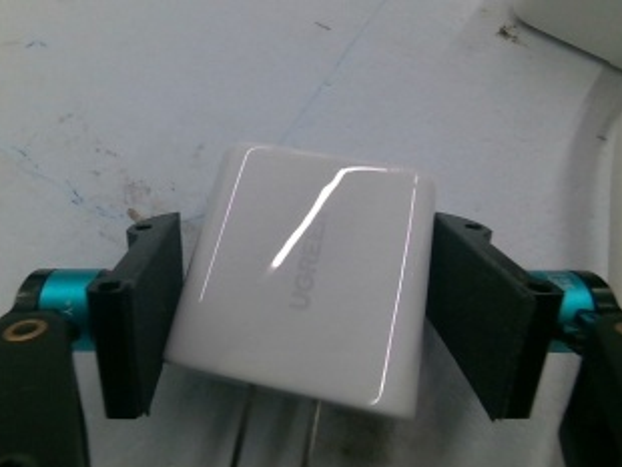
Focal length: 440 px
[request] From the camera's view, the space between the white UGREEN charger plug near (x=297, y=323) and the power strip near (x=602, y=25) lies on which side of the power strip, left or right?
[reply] left
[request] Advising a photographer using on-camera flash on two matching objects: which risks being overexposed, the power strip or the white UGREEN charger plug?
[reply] the white UGREEN charger plug
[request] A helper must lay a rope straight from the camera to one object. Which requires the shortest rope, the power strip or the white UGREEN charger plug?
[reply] the white UGREEN charger plug
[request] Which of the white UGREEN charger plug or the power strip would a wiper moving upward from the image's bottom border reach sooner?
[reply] the white UGREEN charger plug
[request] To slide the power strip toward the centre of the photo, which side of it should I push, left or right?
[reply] right
